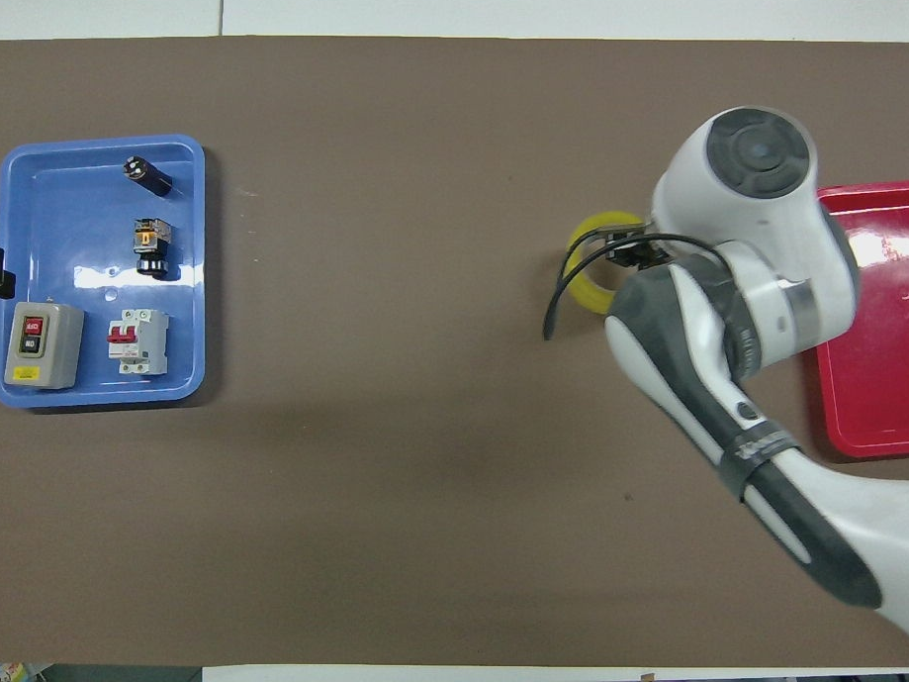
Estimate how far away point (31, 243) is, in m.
0.86
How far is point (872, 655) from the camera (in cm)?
81.3
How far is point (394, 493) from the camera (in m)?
0.84
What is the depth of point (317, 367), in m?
0.85
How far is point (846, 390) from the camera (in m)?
0.84
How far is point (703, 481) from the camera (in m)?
0.84
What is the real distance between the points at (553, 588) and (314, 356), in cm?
40.9
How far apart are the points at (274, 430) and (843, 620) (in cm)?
73.0
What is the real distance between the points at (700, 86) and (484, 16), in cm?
30.3
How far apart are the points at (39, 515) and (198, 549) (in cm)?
20.3
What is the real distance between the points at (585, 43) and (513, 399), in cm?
47.8
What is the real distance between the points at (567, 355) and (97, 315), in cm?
59.3
